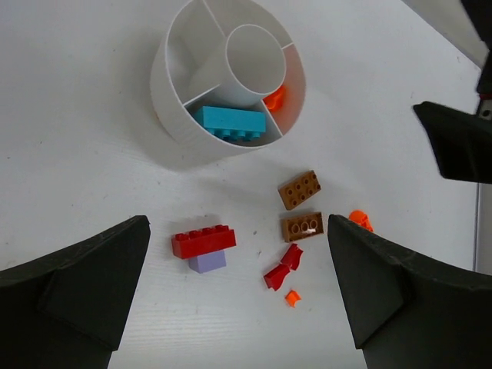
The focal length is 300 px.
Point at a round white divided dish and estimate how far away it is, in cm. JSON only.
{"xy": [231, 34], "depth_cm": 25.1}
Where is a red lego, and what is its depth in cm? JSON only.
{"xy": [197, 242], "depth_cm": 31.6}
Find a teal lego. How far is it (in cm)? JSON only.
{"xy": [233, 124], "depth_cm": 27.8}
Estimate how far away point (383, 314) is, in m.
0.089
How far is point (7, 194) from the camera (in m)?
0.265
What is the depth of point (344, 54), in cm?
48.8
